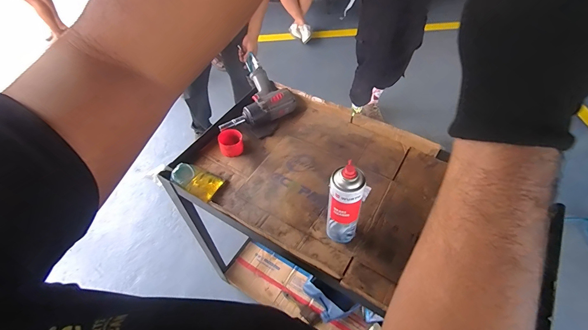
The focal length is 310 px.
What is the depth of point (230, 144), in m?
0.865
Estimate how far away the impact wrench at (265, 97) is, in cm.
97.7
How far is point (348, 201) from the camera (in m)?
0.600
